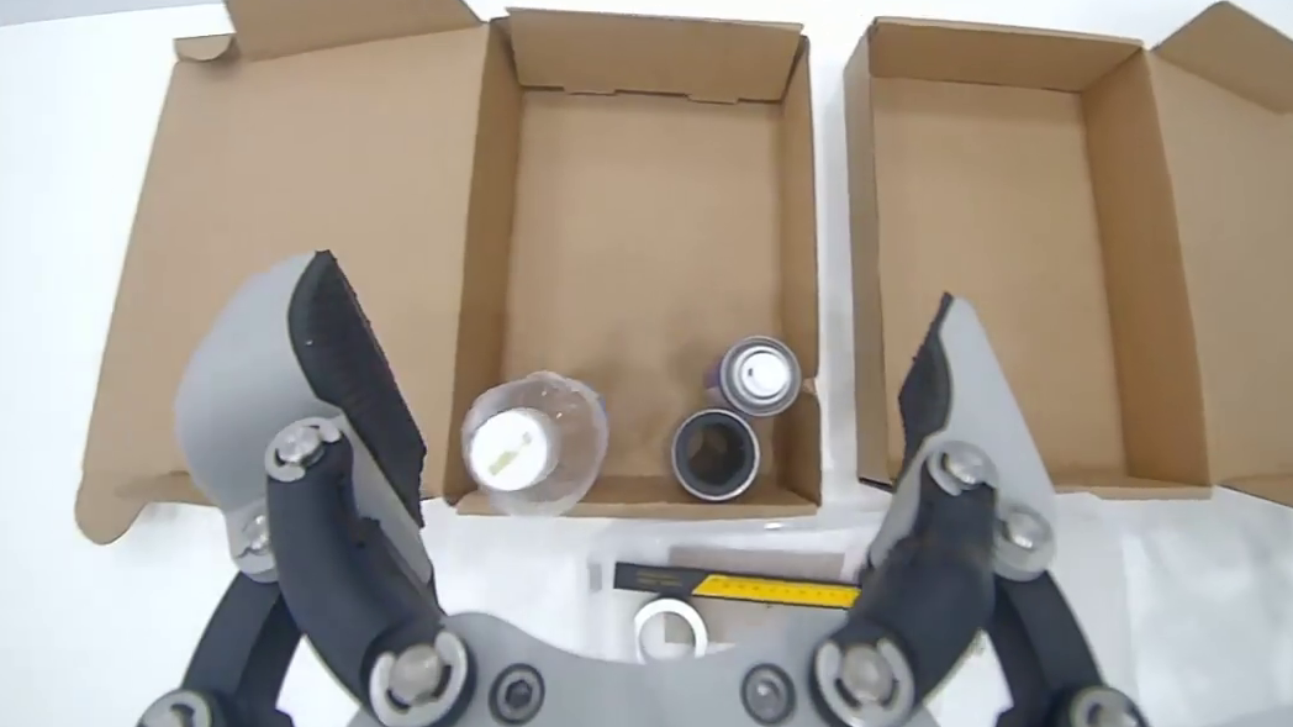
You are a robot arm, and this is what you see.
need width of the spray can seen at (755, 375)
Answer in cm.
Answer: That'd be about 4.6 cm.
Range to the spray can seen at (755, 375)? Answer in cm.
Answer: It's about 31.8 cm away.
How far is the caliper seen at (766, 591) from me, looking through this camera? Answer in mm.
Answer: About 378 mm.
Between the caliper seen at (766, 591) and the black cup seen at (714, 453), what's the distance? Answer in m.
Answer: approx 0.112 m
